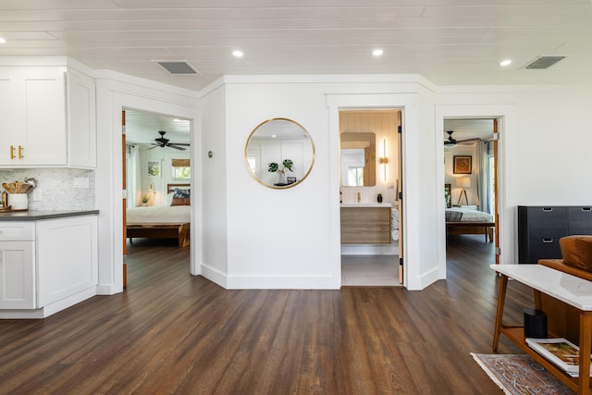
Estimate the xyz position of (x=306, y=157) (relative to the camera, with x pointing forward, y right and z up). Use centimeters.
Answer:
(347, 12, 46)

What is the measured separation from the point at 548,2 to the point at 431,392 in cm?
270

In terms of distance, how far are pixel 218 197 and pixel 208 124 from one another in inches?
37.5

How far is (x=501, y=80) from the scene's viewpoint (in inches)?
145

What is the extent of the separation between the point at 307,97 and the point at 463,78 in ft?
6.17

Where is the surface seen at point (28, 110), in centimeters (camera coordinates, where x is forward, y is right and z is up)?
(298, -264, 86)

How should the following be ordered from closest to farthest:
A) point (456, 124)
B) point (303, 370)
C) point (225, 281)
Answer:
point (303, 370)
point (225, 281)
point (456, 124)

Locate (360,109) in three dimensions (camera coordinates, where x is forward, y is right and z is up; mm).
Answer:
(3574, 760, 1039)

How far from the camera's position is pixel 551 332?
1973mm

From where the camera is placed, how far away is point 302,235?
11.4ft

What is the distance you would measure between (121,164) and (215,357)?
251 centimetres

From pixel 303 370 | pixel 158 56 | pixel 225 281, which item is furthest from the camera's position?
pixel 225 281

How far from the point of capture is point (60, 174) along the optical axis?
3305mm

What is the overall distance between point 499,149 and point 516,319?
7.62 ft

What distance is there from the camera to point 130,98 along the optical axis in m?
3.47

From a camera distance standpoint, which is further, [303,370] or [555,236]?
[555,236]

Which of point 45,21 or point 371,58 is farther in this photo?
point 371,58

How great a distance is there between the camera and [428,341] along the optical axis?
2.23 m

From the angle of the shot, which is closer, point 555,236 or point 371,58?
point 371,58

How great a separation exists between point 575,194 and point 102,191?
18.9ft

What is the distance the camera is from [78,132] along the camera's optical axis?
3115 mm

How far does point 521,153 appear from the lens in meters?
3.91

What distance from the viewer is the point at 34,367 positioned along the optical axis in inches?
76.3
